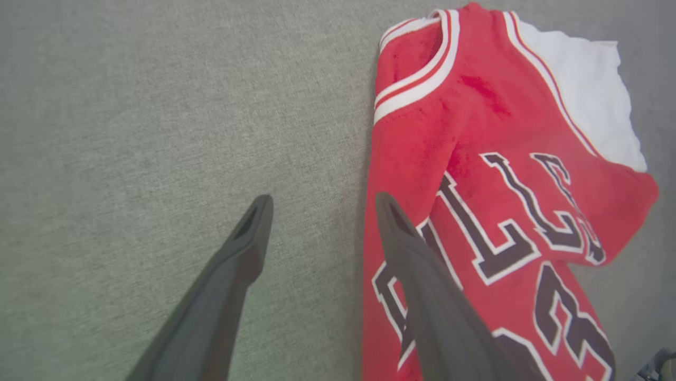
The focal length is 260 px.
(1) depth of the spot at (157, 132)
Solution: approximately 16.1 centimeters
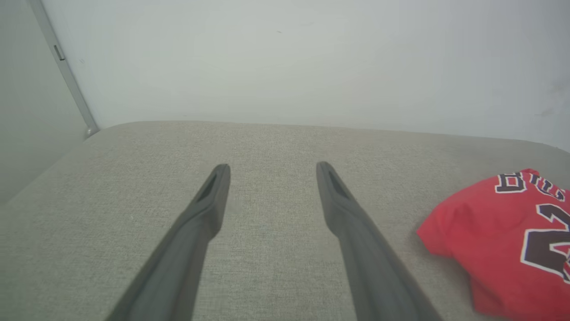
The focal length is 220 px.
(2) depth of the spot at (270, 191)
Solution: approximately 29.3 centimeters
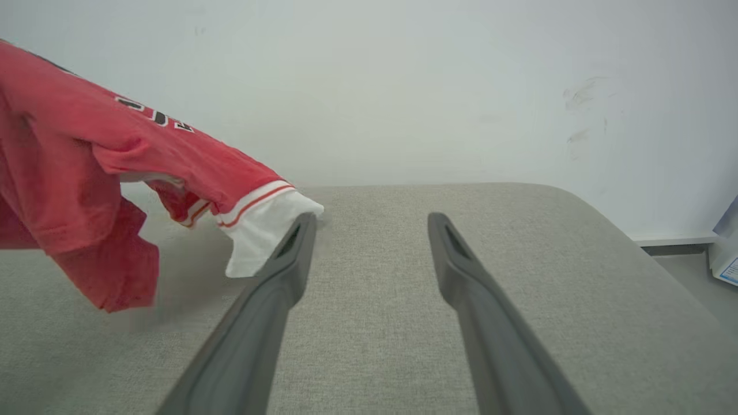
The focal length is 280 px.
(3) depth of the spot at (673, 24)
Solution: approximately 48.7 centimeters
